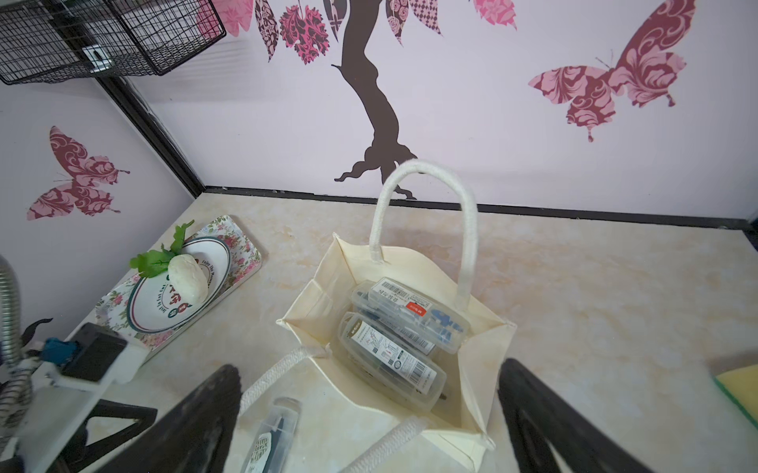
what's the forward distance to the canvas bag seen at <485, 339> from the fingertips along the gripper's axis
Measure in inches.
4.3
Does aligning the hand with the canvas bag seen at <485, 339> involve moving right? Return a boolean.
True
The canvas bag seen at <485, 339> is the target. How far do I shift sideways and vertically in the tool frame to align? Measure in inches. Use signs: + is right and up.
(4.0, -4.1)
